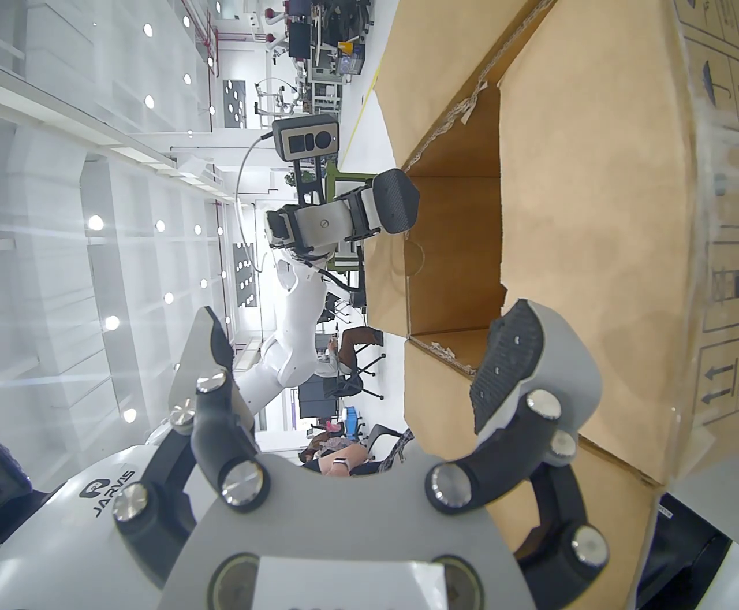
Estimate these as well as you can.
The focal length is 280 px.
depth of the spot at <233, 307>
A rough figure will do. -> 636 cm
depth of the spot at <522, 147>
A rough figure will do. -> 17 cm
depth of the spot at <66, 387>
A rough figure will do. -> 343 cm
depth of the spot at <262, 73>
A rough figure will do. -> 554 cm
